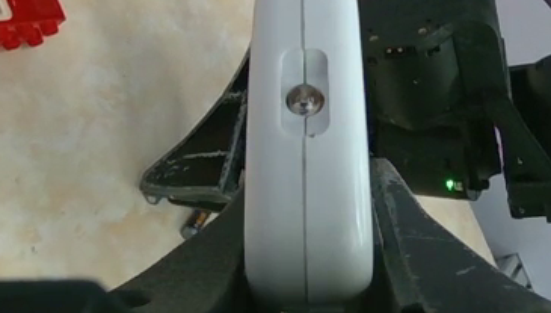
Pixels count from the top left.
Guess how far the white remote seen at x=311, y=105 is from the lens. (in mm) 92 mm
Guess how far point x=391, y=263 is from the lens. (in mm) 97 mm
Guess how far point x=326, y=173 is from the lens. (in mm) 87 mm
Guess how far point x=432, y=179 is from the lens. (in mm) 335 mm
Guess how far point x=165, y=37 is from the lens. (in mm) 497 mm
